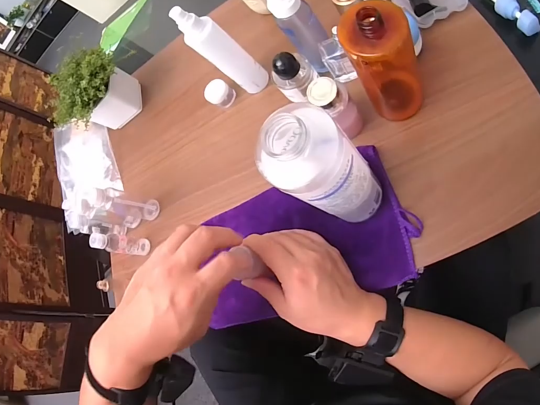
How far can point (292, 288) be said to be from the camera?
0.304m

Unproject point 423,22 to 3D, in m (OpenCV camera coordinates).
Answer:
(0.206, -0.221, 0.331)

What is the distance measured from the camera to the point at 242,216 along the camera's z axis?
43.7cm

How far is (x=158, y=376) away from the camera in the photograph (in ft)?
0.884

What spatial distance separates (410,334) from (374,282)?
0.239ft

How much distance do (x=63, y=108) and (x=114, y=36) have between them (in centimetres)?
199.0

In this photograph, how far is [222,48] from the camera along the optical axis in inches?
14.73

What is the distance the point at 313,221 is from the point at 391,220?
94mm

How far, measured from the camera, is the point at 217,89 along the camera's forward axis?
1.537 ft

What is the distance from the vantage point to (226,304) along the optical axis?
1.374 feet

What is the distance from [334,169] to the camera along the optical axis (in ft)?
0.717

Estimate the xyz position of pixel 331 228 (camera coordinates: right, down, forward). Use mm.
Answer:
(71, 30, 369)

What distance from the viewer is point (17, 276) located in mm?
966

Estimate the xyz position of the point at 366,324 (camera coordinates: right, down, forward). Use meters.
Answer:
(0.098, 0.120, 0.294)

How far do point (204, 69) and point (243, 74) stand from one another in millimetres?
138

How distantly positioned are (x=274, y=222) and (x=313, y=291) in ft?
0.426

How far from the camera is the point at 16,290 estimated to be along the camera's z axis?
0.937 metres

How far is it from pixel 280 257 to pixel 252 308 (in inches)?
4.94
